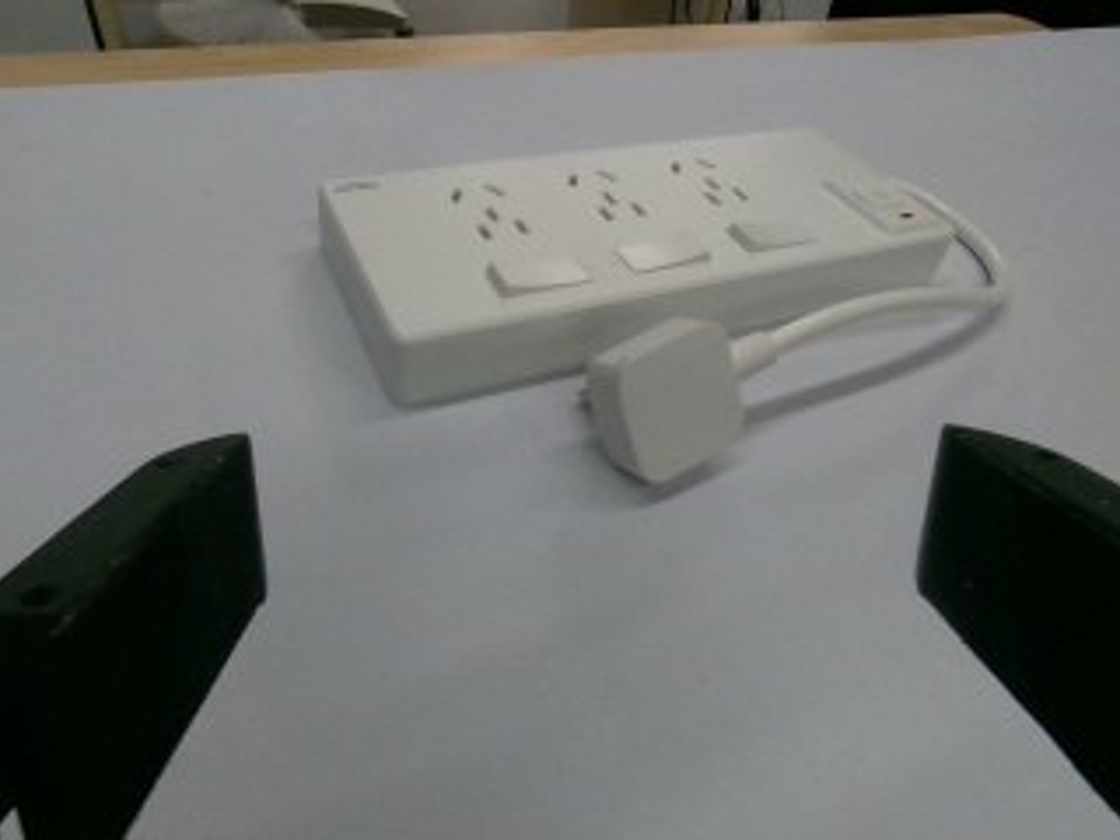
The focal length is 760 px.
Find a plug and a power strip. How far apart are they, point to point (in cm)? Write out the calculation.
Plug: pixel (663, 379), depth ≈ 19.1 cm
Power strip: pixel (512, 260), depth ≈ 23.1 cm
Difference across the image ≈ 5.4 cm
Depth difference = 23.1 − 19.1 = 4.0 cm
Distance = √(difference across the image² + depth difference²) = √(5.4² + 4.0²) = 6.7 cm
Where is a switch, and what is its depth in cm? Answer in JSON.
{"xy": [666, 253], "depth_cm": 24.0}
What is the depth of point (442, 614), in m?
0.173
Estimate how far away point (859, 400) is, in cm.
24.0
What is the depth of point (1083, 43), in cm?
54.0
